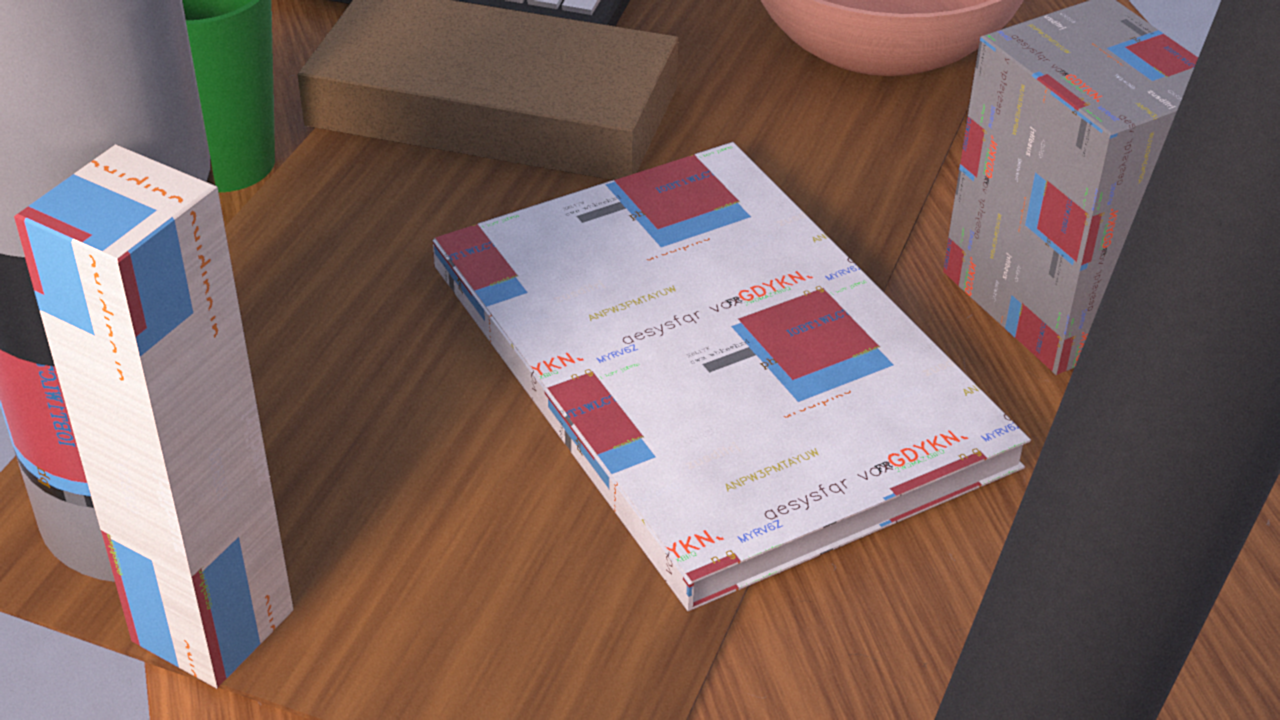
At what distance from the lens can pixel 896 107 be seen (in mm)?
912

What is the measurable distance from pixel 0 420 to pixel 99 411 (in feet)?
4.848

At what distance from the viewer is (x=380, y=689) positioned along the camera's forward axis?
64.2 centimetres

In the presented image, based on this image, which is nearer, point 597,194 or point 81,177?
point 81,177

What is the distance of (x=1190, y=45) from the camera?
2.526 meters

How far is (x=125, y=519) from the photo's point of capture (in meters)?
0.601

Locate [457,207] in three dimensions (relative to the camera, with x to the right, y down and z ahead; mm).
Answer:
(-85, -71, 847)

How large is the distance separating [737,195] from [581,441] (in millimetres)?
171

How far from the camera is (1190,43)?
2.530 m

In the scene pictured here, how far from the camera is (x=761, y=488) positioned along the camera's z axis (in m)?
0.694

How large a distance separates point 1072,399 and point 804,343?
0.399m

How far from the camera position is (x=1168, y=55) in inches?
28.62

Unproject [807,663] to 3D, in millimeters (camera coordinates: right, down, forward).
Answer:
(60, 109, 656)

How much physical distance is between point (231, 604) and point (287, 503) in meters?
0.084

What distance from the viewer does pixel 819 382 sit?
73.8cm

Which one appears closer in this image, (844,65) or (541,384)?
(541,384)
